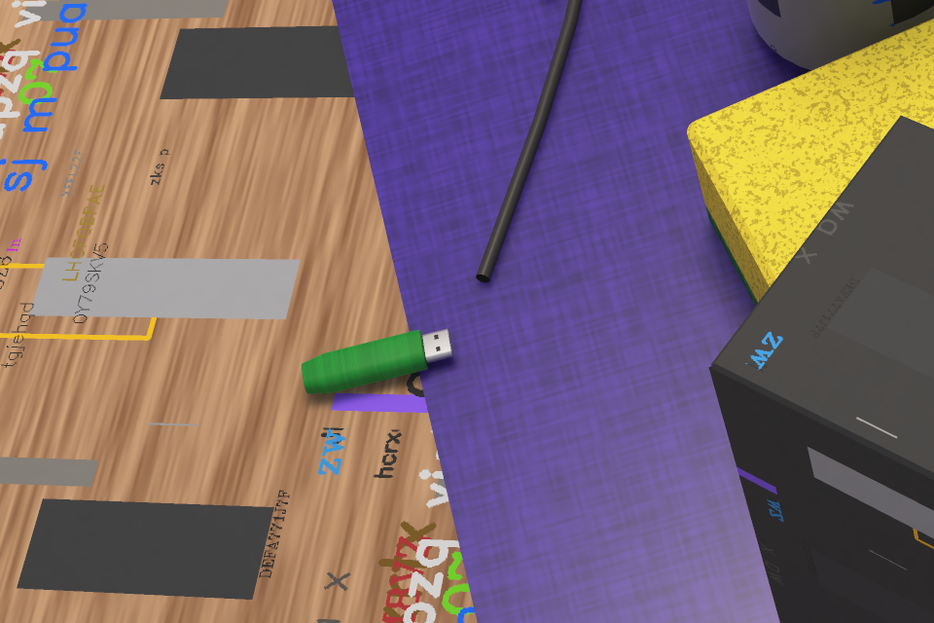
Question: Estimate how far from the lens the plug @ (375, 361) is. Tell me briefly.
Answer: Estimated at 24.9 inches.

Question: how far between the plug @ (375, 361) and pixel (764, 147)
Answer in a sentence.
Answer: It's about 4.4 inches.

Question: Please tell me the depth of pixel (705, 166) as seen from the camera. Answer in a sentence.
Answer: That's 23.8 inches.

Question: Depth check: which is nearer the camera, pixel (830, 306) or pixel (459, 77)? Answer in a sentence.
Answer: Pixel (830, 306) is closer to the camera.

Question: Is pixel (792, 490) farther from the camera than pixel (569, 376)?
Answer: no

